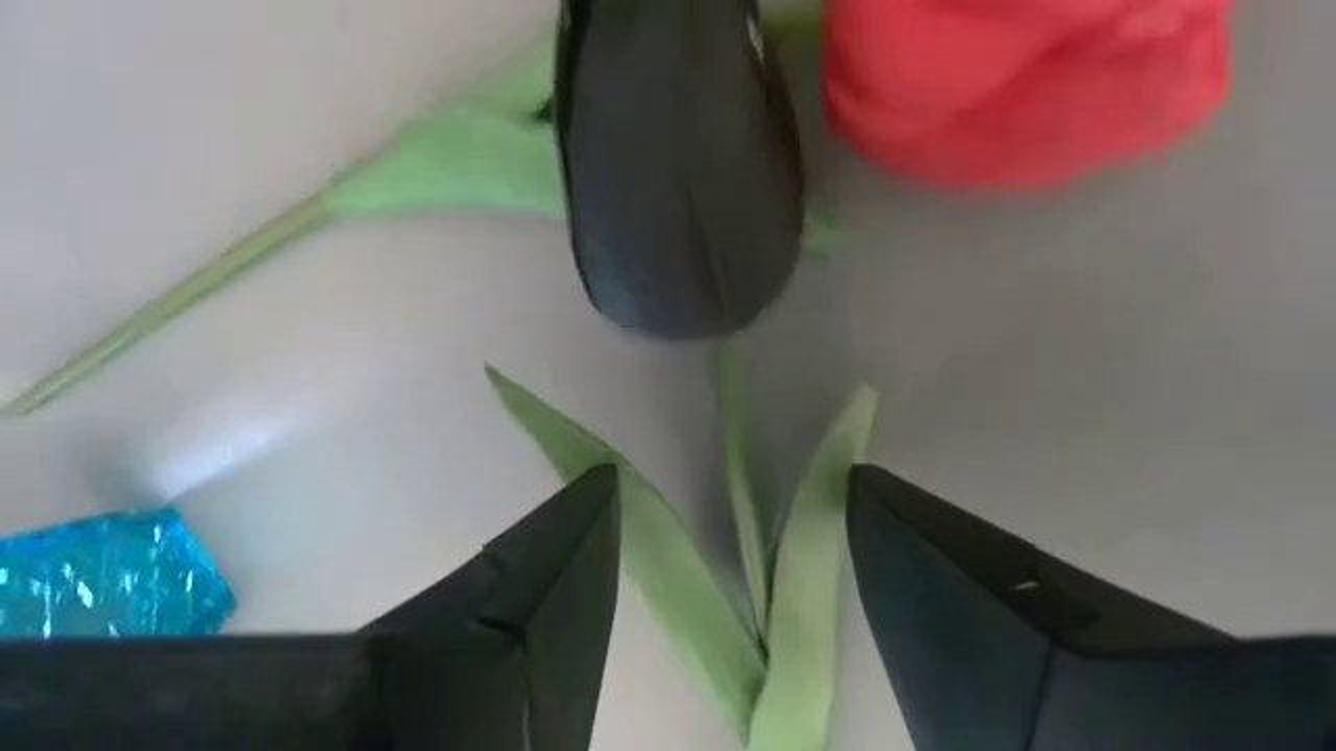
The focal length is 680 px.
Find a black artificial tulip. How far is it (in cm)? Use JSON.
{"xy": [675, 107], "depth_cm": 7.4}
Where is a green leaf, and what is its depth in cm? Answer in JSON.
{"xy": [790, 720], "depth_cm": 12.7}
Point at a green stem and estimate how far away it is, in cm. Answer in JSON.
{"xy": [307, 215], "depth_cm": 14.6}
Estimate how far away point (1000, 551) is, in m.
0.08
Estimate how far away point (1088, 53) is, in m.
0.07
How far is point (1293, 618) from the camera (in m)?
0.10
